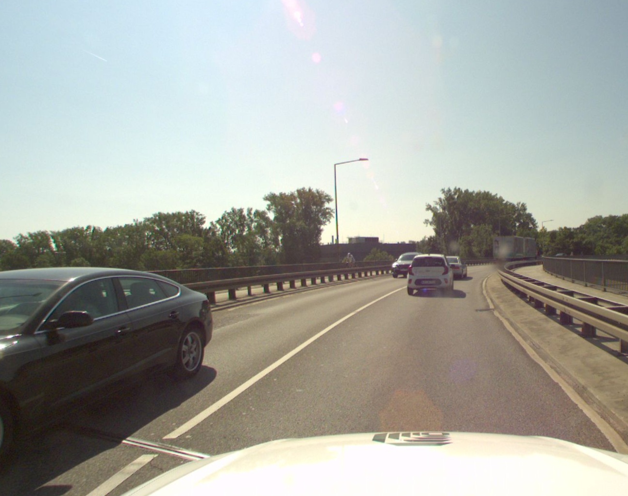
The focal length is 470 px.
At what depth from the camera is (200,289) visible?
22.4 feet

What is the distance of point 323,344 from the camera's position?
25.2ft

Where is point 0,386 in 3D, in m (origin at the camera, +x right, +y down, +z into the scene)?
(-2.15, 0.97, 3.82)

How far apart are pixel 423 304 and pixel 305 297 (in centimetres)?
518

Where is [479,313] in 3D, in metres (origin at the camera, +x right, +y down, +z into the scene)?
(3.99, 1.53, 10.80)

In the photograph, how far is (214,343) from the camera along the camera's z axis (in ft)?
22.1

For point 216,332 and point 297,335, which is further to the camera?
point 297,335

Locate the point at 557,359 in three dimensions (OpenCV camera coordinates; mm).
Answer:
(3147, 1418, 5597)

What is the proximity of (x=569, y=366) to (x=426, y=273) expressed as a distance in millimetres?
10995

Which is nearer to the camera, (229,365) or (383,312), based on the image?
(229,365)

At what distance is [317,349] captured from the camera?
7236mm

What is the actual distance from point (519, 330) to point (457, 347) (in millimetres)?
1986

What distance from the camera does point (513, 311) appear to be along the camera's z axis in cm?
1032

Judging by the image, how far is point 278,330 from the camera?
31.0ft

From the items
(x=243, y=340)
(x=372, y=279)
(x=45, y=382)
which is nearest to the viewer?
(x=45, y=382)

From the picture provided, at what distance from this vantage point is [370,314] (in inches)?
449

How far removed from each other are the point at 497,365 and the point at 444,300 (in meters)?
8.22

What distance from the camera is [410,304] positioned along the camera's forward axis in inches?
517

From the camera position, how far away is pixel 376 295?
16.5 meters

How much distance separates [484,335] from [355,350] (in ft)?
8.09

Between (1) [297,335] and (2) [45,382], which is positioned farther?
(1) [297,335]

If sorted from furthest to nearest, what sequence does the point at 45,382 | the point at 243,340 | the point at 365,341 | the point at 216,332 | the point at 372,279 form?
1. the point at 372,279
2. the point at 243,340
3. the point at 365,341
4. the point at 216,332
5. the point at 45,382

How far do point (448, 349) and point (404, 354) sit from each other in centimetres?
74
